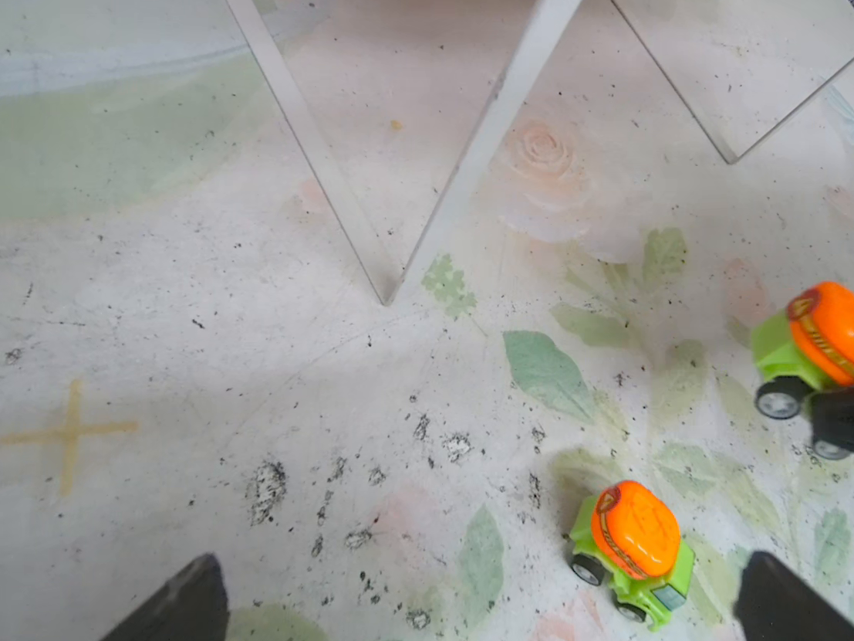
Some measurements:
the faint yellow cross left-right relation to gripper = left
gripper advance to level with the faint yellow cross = 6.3 cm
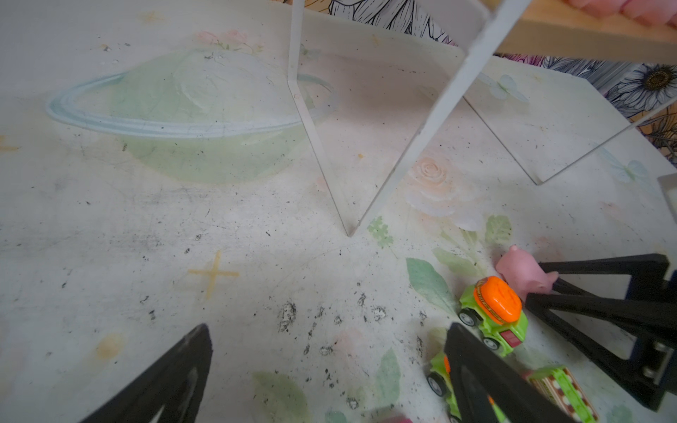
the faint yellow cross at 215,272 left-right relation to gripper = left
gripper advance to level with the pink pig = 10.0 cm
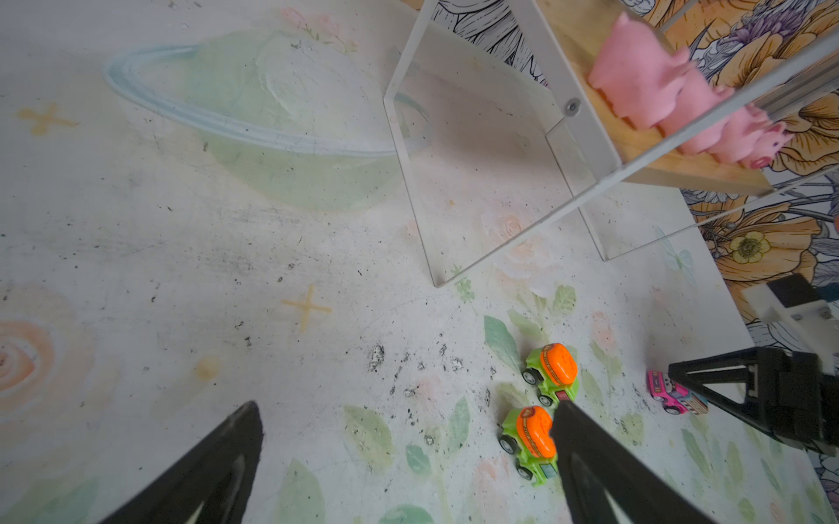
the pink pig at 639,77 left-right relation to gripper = right
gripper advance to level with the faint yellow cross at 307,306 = 10.7 cm
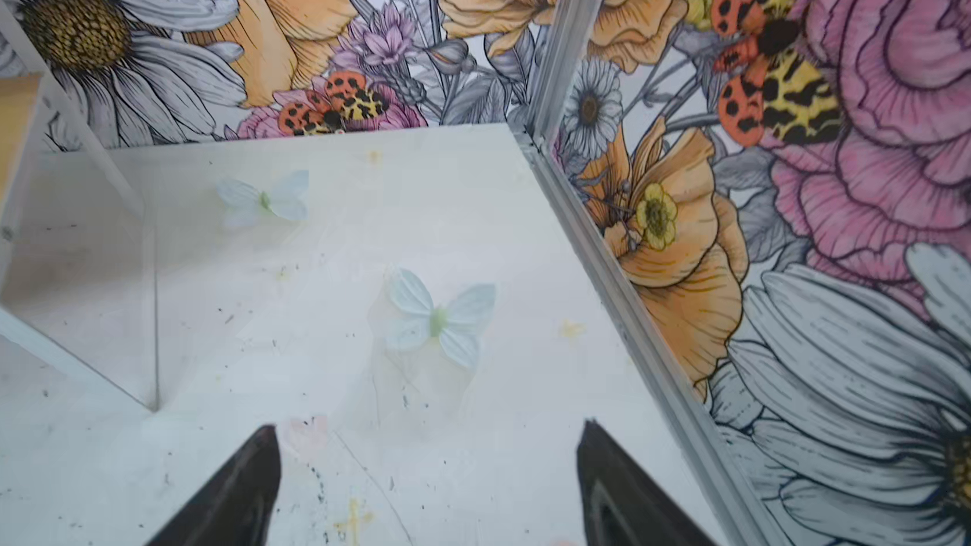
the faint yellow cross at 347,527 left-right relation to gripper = left
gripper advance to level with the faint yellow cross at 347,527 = 8.7 cm
